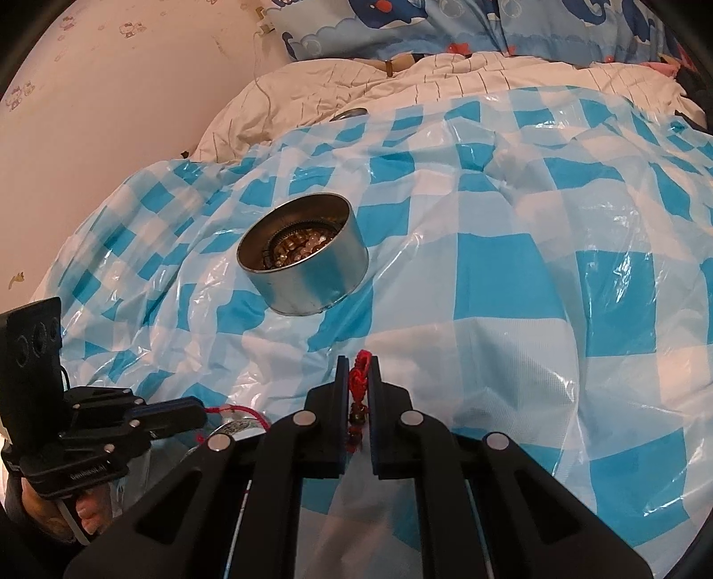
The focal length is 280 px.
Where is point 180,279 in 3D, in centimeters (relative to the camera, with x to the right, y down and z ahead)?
(-22.3, -2.5, 29.3)

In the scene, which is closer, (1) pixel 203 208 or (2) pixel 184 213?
(2) pixel 184 213

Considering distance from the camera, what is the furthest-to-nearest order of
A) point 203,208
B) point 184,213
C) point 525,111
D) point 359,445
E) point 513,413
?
point 203,208 > point 184,213 > point 525,111 > point 359,445 > point 513,413

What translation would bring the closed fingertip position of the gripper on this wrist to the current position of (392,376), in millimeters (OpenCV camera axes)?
(16, 2, 3)

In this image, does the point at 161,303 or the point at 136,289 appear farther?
the point at 136,289

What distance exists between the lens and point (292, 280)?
18.0cm

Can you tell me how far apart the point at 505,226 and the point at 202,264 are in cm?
30.5

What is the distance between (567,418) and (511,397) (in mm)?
28

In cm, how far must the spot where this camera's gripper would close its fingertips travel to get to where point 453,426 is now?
5.1

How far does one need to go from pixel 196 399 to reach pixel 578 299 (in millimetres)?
227

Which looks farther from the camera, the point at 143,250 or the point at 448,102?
the point at 448,102

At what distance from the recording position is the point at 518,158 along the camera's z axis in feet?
0.60

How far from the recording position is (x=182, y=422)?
0.13 metres

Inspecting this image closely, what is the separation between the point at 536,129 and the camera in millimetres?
239

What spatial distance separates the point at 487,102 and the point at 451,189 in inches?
8.19

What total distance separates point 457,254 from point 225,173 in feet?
1.89

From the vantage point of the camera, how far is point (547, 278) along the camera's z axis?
0.363 feet

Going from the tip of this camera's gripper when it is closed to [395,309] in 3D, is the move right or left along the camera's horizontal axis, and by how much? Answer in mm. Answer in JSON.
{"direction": "right", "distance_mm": 19}

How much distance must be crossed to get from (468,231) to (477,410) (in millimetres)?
97

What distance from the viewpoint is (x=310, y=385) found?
16.2cm

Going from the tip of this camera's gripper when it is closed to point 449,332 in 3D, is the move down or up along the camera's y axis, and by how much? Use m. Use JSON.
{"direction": "up", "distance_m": 0.021}

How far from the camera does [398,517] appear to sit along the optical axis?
0.289 ft

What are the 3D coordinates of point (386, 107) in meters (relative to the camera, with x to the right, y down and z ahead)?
(0.064, -0.432, 0.506)

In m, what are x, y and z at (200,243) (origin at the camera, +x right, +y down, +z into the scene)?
(-0.215, -0.076, 0.326)

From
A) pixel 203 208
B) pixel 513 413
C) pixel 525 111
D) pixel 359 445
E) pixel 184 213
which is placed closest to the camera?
pixel 513 413

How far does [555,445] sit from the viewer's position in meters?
0.07

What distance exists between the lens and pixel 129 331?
0.30 meters
